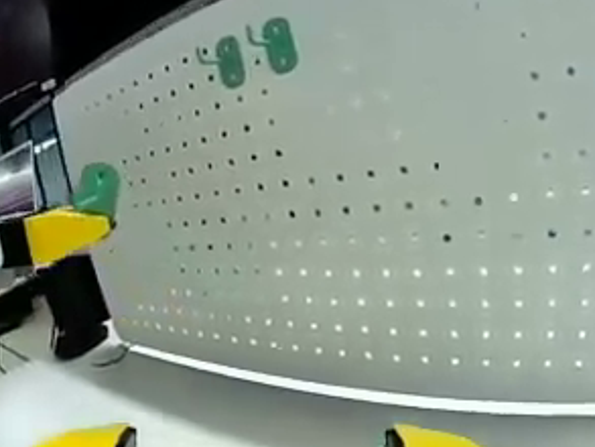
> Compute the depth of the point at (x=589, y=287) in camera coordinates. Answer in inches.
9.8 inches
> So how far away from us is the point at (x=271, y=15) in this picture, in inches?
12.3 inches
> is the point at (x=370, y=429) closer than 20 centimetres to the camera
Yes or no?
No
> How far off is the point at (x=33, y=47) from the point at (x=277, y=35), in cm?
53.4 centimetres
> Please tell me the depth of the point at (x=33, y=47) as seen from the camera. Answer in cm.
59.0 centimetres
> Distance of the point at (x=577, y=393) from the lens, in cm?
26.8 centimetres
